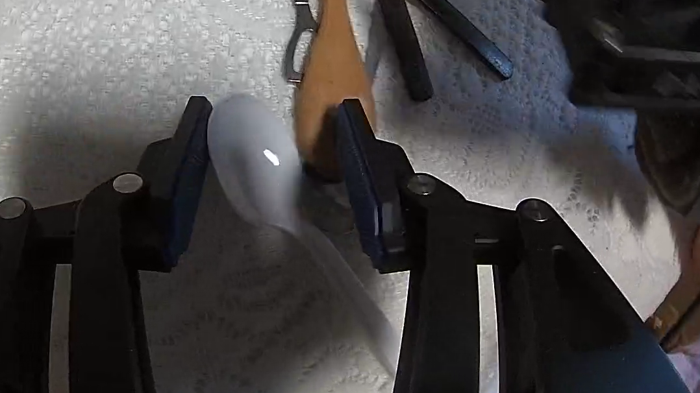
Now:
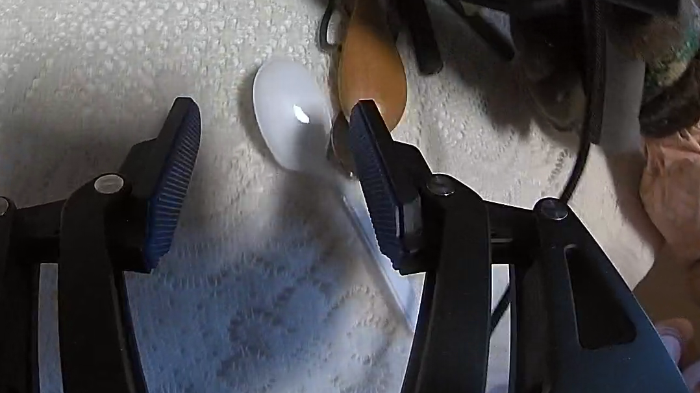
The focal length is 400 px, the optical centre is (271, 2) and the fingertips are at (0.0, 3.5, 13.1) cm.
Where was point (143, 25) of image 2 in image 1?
[87, 67]
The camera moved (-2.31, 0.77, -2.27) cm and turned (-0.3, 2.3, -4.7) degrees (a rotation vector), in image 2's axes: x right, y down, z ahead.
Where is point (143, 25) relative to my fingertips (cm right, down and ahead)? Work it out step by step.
In image 1: (87, 67)
Lens distortion: too large to triangulate
Depth ≈ 15.1 cm
Right of the camera ≈ -5.0 cm
Down from the camera ≈ 0.9 cm
Offset = (right, down, depth) - fingertips = (-5.0, 0.9, 15.1) - (0.0, 3.5, 13.1) = (-5.0, -2.6, 2.0) cm
Is that point where the fingertips would close? no
